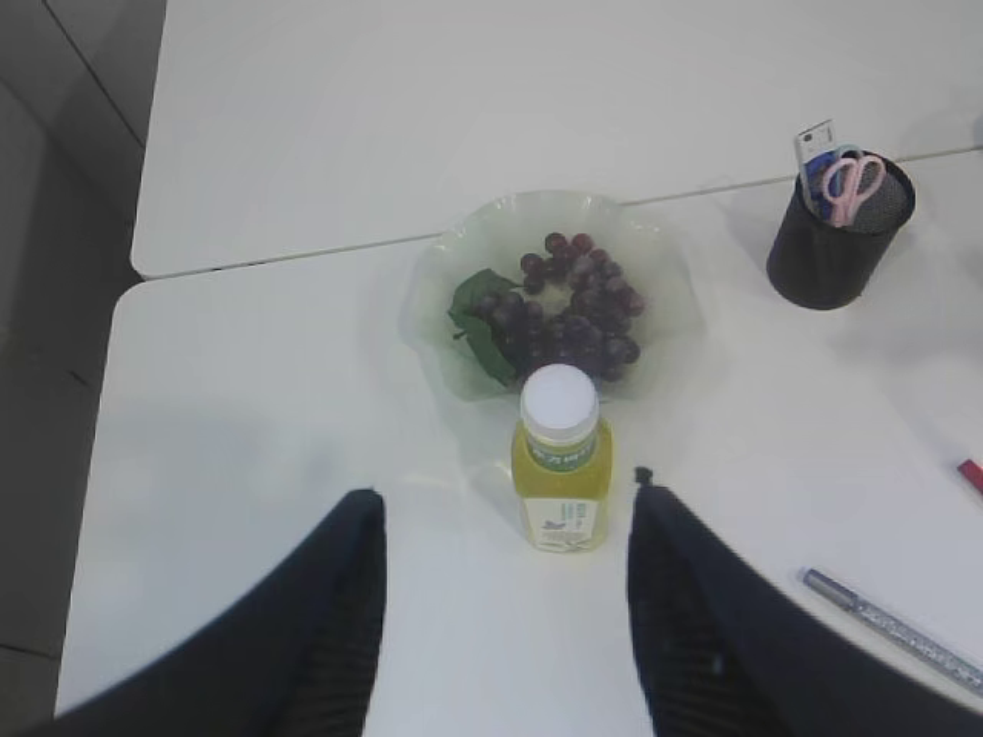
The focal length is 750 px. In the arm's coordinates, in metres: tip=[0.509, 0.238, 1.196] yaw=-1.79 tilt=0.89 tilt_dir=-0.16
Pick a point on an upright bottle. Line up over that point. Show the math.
Upright bottle: at (561, 478)
Where the gripper would land: (547, 727)
Gap right in the picture: about 0.014 m
Gap up in the picture: about 0.118 m
Picture right, in the arm's axes = (cos(yaw), sin(yaw)) = (cos(-1.79), sin(-1.79)) = (-0.217, -0.976)
Picture up, in the arm's axes = (-sin(yaw), cos(yaw)) = (0.976, -0.217)
Move = gap right * picture right + gap up * picture up = 0.014 * (-0.217, -0.976) + 0.118 * (0.976, -0.217) = (0.112, -0.039) m
New position = tip + move = (0.509, 0.238) + (0.112, -0.039) = (0.621, 0.199) m
Distance to move = sqrt(0.112^2 + (-0.039)^2) = 0.119 m
Lined up before moving (within 0.02 m)? 0.119 >= 0.02, so no
